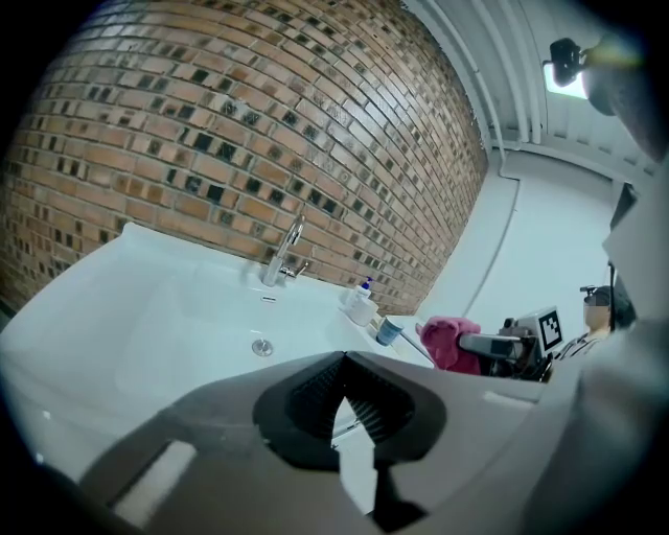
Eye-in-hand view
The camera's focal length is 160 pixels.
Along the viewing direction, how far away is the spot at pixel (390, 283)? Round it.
96 cm
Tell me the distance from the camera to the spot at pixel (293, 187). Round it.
47 cm
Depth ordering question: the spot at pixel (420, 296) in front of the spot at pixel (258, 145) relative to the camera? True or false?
false
